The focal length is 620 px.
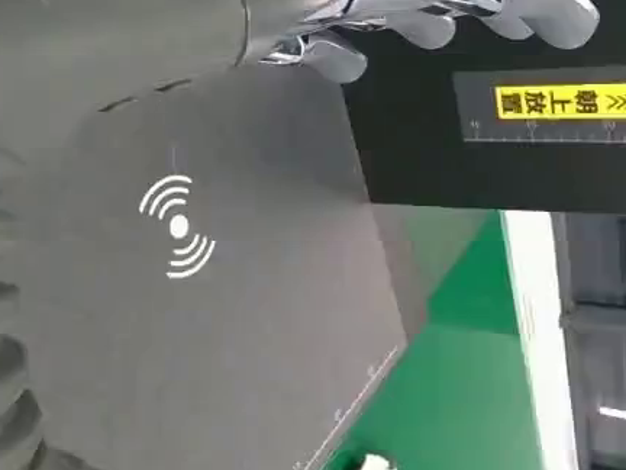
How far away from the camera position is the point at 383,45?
1.354ft

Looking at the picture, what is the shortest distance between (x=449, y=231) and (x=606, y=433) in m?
3.191

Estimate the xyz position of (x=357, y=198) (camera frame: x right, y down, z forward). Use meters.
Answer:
(0.035, -0.029, 0.480)

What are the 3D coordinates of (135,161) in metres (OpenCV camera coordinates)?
(-0.083, -0.036, 0.318)

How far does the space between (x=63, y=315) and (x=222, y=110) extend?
0.447ft

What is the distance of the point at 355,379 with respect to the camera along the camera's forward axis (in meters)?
0.495

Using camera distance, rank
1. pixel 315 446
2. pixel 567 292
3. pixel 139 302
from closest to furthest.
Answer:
pixel 139 302 → pixel 315 446 → pixel 567 292

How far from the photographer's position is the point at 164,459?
0.346m

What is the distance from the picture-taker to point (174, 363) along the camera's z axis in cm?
34.9

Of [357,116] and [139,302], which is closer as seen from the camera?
[139,302]

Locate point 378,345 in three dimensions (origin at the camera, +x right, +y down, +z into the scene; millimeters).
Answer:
(56, 91, 519)

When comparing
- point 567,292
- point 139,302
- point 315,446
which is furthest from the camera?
point 567,292

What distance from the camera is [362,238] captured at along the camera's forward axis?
493mm

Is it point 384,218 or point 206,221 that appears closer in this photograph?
point 206,221

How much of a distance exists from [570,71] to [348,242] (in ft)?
0.689

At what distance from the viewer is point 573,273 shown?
3044 millimetres

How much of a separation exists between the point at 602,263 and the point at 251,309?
2994 millimetres

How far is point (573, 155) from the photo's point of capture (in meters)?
0.369

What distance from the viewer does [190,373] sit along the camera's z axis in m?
0.358

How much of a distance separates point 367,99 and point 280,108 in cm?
7.2

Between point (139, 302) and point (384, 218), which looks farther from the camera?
point (384, 218)

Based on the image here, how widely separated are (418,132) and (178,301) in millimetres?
194

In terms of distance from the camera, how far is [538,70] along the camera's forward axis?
354mm
